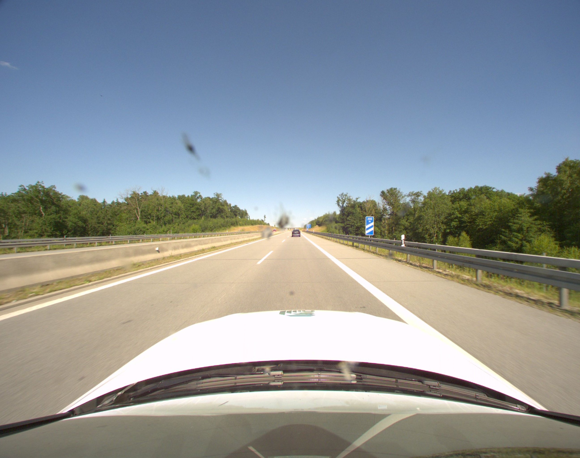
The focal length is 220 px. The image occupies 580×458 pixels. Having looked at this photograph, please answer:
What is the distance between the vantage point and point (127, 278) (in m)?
7.35

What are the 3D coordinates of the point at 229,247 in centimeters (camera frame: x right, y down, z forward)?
(-588, 179, 1961)

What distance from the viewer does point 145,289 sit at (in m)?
5.80

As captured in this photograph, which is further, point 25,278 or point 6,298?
point 25,278

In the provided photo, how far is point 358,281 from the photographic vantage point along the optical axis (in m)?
6.21

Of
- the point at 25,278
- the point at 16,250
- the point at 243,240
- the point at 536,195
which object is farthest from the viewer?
the point at 536,195

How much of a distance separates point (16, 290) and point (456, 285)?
11276 mm

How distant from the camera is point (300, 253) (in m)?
13.5

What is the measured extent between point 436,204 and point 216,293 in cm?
7974

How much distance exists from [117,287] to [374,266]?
28.3ft

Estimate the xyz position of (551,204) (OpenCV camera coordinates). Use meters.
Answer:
(40.00, -3.60, 33.74)

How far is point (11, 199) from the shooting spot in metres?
63.3

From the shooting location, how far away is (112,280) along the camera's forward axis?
23.0ft

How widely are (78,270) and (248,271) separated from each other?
545 centimetres

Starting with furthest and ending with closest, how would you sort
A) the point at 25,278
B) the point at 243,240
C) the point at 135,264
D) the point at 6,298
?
the point at 243,240 > the point at 135,264 > the point at 25,278 > the point at 6,298

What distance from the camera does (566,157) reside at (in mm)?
33687

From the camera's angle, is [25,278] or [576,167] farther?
[576,167]

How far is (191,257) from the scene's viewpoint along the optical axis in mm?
12804

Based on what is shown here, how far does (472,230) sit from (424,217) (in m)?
12.9

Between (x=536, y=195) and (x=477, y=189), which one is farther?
(x=477, y=189)

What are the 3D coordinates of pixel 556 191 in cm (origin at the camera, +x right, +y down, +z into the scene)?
(4231, -581, 3497)

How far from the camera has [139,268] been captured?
8.92 metres

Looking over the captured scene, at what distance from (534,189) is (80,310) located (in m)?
68.9
